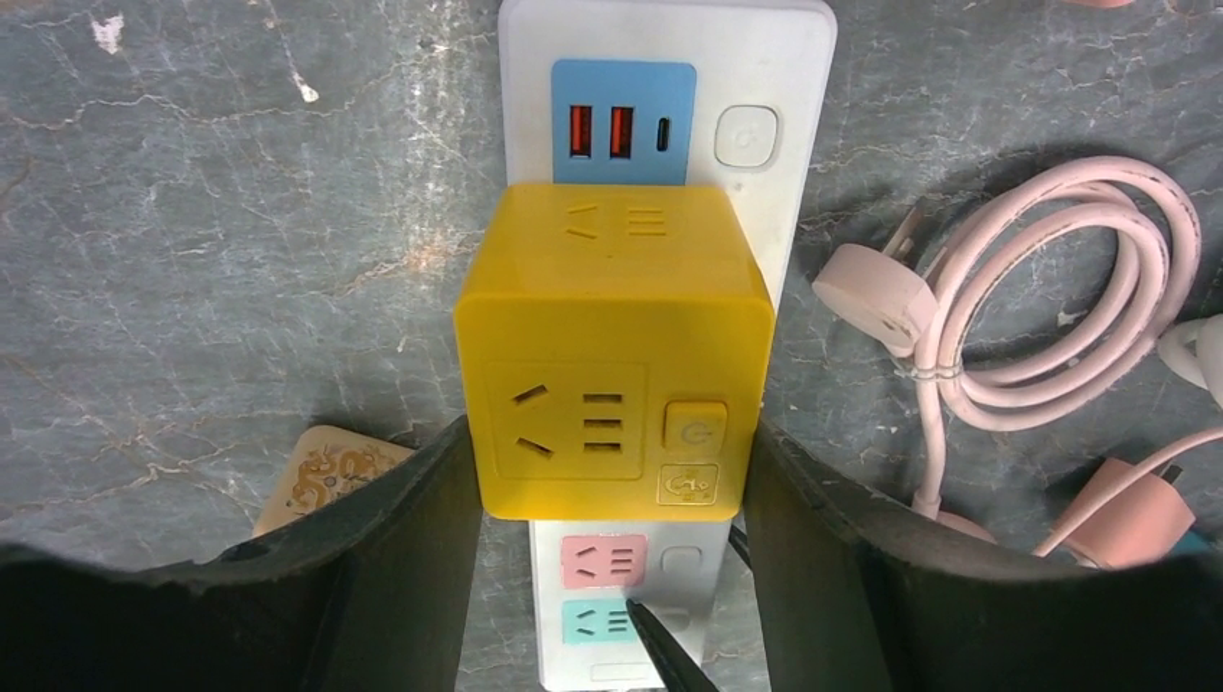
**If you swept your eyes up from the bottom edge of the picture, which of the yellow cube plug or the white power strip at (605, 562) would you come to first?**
the white power strip

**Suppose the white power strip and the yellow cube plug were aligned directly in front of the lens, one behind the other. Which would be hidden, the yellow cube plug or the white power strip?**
the white power strip

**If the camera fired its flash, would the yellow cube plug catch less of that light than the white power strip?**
no

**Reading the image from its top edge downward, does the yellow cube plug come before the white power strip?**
yes

